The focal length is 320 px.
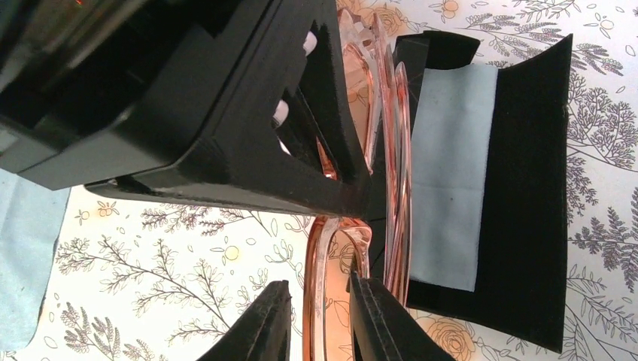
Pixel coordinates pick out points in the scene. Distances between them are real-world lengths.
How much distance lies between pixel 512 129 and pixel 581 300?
103 mm

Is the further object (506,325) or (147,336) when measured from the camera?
(147,336)

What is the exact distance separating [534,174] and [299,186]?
144mm

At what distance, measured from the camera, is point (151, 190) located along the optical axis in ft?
0.228

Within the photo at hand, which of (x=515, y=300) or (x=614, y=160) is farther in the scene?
(x=614, y=160)

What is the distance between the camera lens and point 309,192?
79mm

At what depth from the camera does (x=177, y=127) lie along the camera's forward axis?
45mm

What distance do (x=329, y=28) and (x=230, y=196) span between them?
0.050m

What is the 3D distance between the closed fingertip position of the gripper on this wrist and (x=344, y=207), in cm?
2.8

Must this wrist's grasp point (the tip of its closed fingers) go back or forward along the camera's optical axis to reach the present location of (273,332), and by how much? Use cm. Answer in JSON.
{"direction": "back", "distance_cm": 2.4}

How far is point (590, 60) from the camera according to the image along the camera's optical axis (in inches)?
8.60

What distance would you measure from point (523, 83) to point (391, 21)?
105 mm

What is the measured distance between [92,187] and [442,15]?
0.252m

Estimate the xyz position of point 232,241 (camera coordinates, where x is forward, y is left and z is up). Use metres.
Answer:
(0.205, 0.056, -0.037)

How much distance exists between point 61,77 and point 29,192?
0.808 feet

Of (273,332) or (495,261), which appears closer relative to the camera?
(273,332)

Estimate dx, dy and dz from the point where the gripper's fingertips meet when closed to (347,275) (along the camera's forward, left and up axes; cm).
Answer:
(9.8, -1.5, -2.1)

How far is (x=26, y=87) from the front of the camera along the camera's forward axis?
0.155 feet

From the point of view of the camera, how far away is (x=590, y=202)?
7.62 inches

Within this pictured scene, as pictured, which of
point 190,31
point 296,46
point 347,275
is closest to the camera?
point 190,31

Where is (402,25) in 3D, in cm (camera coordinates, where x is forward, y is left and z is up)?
(23.9, -6.1, 11.8)

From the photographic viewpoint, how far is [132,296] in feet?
0.660

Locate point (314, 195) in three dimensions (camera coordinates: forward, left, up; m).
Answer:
(0.081, 0.002, -0.003)

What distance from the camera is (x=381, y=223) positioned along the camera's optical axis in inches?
6.57

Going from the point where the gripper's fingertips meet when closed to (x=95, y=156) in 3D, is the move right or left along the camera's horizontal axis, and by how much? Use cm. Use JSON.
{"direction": "left", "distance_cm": 4.0}

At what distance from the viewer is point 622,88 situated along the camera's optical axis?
211 millimetres

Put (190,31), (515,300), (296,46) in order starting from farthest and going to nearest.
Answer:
1. (515,300)
2. (296,46)
3. (190,31)
